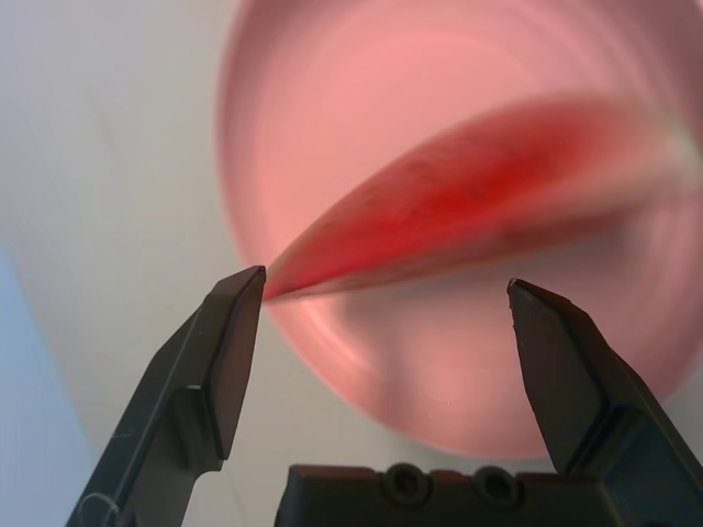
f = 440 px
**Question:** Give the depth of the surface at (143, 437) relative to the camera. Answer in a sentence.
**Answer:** In camera coordinates, the surface at (143, 437) has a depth of 68 mm.

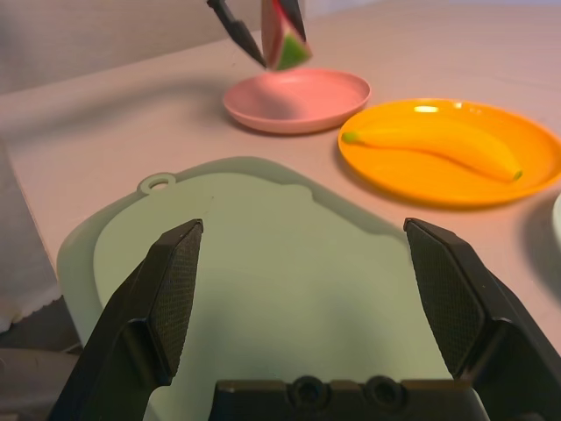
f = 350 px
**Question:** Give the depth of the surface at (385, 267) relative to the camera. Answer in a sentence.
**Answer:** In camera coordinates, the surface at (385, 267) has a depth of 211 mm.

